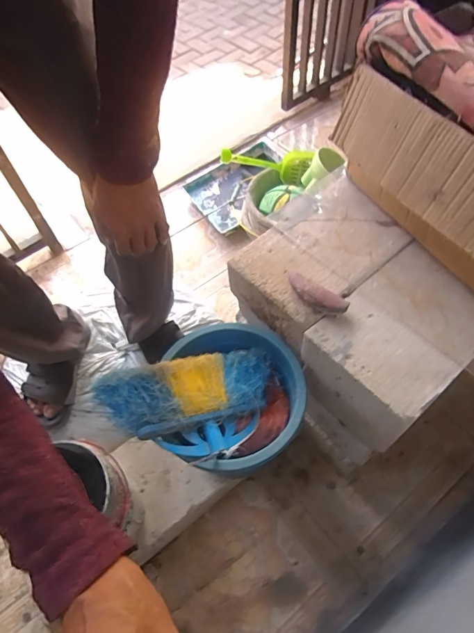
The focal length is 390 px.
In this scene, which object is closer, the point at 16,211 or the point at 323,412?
the point at 323,412

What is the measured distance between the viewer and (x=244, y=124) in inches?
96.62

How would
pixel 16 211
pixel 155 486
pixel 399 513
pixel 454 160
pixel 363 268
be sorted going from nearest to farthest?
pixel 454 160, pixel 363 268, pixel 155 486, pixel 399 513, pixel 16 211

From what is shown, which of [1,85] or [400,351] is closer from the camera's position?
[1,85]

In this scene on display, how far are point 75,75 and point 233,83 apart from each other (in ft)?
7.63

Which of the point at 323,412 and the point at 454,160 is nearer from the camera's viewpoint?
the point at 454,160

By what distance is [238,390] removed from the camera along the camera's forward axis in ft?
2.19

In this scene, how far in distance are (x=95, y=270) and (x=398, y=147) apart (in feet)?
3.37

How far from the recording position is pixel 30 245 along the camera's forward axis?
4.026 ft

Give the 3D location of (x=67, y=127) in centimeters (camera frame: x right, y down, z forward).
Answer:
(-21.2, -23.6, 49.3)

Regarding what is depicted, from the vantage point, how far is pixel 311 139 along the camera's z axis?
1676mm

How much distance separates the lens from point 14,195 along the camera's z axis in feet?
3.63

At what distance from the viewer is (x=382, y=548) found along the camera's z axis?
813 millimetres

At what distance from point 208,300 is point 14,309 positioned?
0.61 metres

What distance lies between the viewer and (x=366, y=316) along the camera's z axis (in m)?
0.64

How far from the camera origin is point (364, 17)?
5.021 ft

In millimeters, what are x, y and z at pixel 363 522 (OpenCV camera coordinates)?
(268, 436, 836)

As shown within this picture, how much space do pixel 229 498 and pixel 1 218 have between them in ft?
3.17

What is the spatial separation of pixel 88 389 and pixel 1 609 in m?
0.46

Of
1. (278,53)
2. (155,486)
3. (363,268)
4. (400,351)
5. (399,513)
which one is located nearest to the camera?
(400,351)

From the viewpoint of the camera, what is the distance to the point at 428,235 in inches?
26.03

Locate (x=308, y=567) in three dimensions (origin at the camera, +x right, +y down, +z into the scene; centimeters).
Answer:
(14.5, 50.5, 79.3)

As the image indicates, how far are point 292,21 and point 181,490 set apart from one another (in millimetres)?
1491
